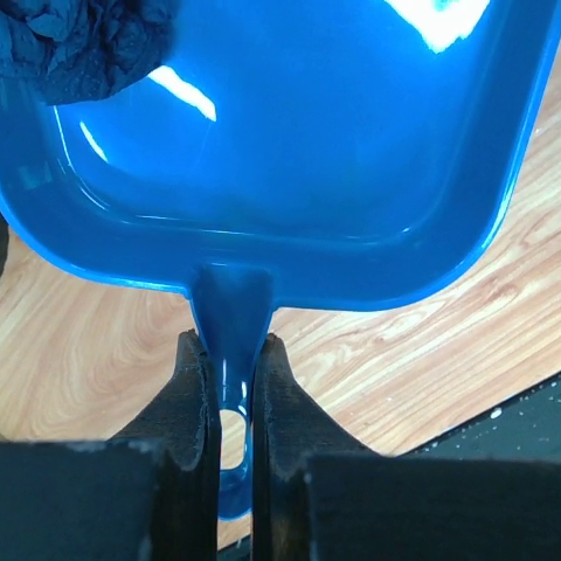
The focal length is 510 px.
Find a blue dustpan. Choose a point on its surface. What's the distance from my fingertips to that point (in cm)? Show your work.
Where the fingertips would meet: at (239, 345), depth ≈ 14.9 cm
Blue dustpan: at (284, 178), depth ≈ 12.7 cm
Forward = object depth - fingertip depth = 12.7 - 14.9 = -2.2 cm
Right of the fingertips ≈ 1.2 cm
Down from the fingertips ≈ -4.4 cm
Distance = √(forward² + right² + down²) = √((-2.2)² + 1.2² + (-4.4)²) = 5.1 cm
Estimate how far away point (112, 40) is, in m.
0.111
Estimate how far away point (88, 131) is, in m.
0.127
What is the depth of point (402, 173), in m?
0.122
